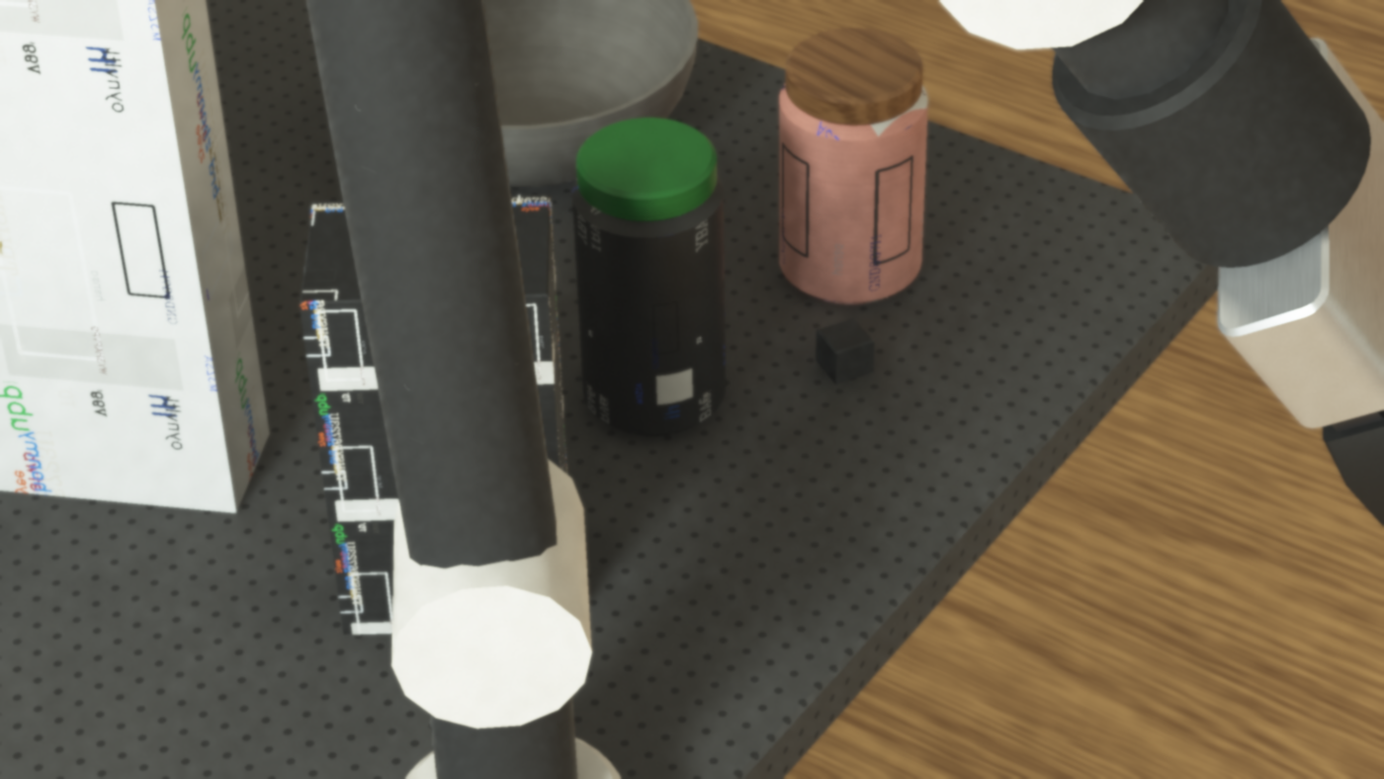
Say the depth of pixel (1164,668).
It's about 8.1 feet away.
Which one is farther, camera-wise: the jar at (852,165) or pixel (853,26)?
The farther one is pixel (853,26).
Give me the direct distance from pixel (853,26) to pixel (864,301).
6.4 feet
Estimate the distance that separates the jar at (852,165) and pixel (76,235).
Estimated: 1.2 feet.
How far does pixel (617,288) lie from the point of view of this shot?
Pixel (617,288) sits about 4.1 feet away.
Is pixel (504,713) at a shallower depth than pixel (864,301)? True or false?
true
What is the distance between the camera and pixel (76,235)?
Around 3.9 feet.
